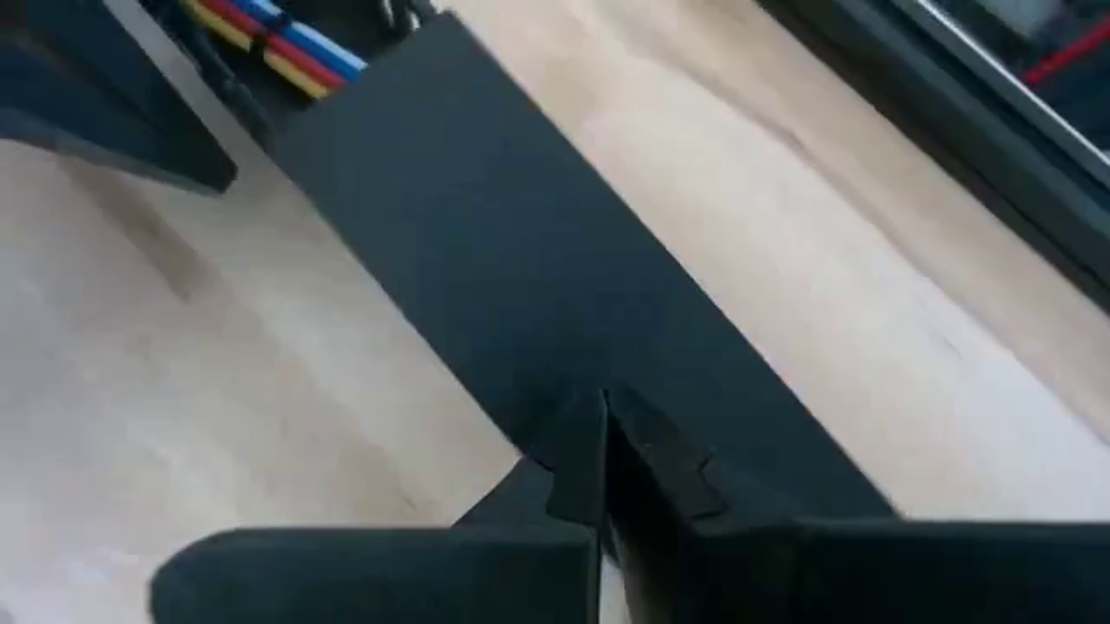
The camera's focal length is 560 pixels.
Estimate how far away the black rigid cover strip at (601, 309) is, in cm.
11.0
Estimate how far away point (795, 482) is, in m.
0.11
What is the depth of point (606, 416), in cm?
8.7
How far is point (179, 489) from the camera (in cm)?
15.3
